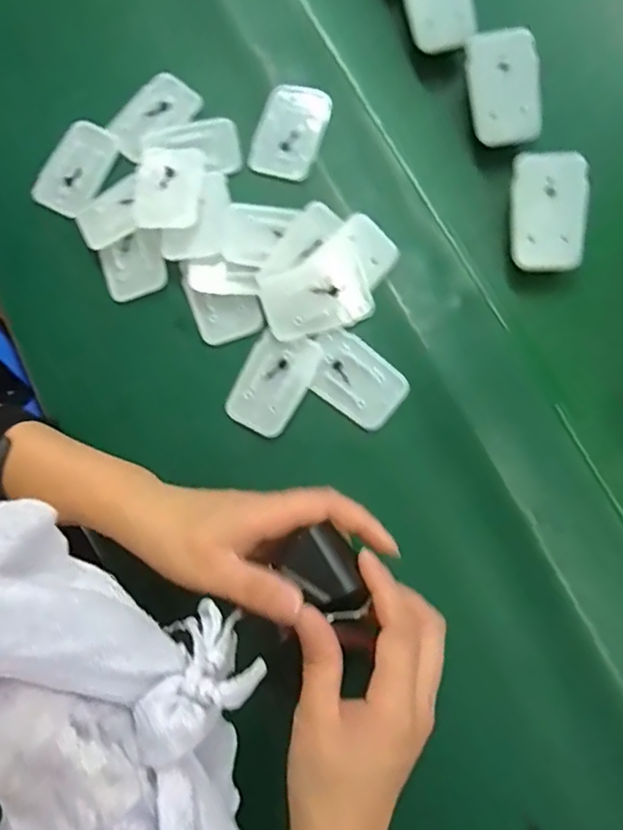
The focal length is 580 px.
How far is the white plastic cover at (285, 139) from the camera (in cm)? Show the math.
Opposite edges: (306, 87), (273, 177)
Physical size ≈ 6.9 cm
Apparent size = √((306 - 273)² + (177 - 87)²) = 96 px
Distance from the camera = focal length × physical size / apparent size = 580 × 6.9 / 96 = 41.7 cm
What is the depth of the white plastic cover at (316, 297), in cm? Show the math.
Opposite edges: (263, 309), (366, 276)
Physical size ≈ 7.1 cm
Apparent size = √((366 - 263)² + (309 - 276)²) = 108 px
Distance from the camera = focal length × physical size / apparent size = 580 × 7.1 / 108 = 38.1 cm
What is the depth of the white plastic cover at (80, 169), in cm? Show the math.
Opposite edges: (101, 127), (51, 210)
Physical size ≈ 7.2 cm
Apparent size = √((101 - 51)² + (210 - 127)²) = 97 px
Distance from the camera = focal length × physical size / apparent size = 580 × 7.2 / 97 = 43.1 cm
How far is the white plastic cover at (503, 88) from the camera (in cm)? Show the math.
Opposite edges: (497, 30), (511, 145)
Physical size ≈ 7.8 cm
Apparent size = √((511 - 497)² + (145 - 30)²) = 116 px
Distance from the camera = focal length × physical size / apparent size = 580 × 7.8 / 116 = 39.0 cm
